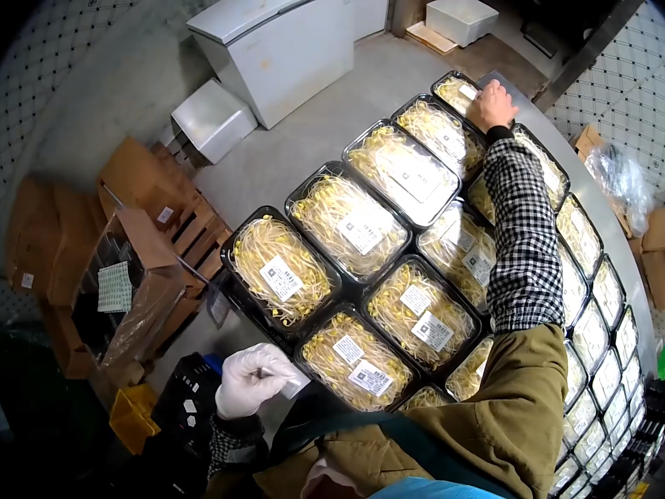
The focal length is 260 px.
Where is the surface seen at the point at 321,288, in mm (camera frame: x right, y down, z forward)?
(-17, 59, 384)

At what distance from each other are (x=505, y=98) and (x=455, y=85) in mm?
116

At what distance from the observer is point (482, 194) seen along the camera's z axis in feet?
1.277

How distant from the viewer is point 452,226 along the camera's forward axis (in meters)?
0.383

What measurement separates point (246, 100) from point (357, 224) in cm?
152.0

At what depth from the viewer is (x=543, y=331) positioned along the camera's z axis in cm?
17.4

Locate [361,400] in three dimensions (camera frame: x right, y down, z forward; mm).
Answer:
(44, 242, 359)

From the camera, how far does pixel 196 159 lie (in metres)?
1.637

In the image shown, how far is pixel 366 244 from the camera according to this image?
37.6 centimetres

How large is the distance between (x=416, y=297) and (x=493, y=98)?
0.381 m

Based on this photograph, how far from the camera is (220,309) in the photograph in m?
1.271

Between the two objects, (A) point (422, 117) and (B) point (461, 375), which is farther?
(A) point (422, 117)

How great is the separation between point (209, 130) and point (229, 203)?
0.517 metres

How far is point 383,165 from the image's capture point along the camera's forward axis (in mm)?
384

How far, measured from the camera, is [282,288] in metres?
0.372

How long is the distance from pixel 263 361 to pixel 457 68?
2461 mm

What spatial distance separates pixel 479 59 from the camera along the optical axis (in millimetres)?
1597

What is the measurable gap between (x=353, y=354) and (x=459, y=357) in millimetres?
173

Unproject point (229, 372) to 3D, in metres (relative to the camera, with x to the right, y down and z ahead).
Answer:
(-0.116, 0.135, 0.246)
